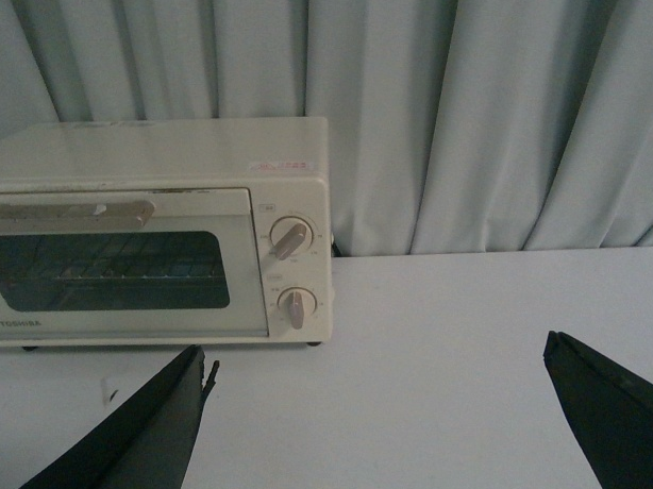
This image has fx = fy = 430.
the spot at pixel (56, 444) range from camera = 0.358m.
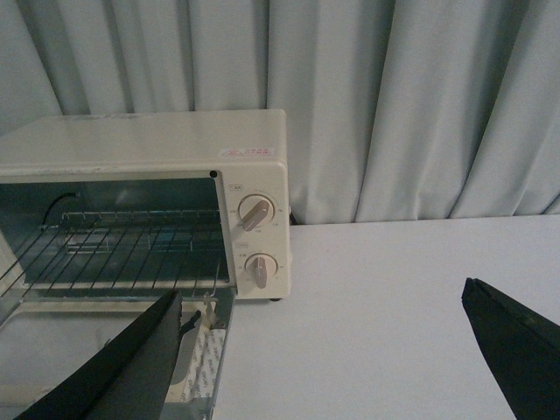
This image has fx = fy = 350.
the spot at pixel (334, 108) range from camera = 0.489m.
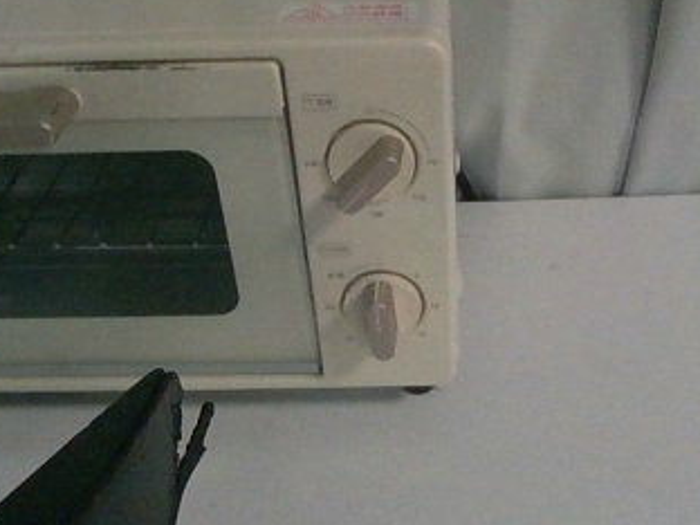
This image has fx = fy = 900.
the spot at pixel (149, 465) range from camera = 0.094m.
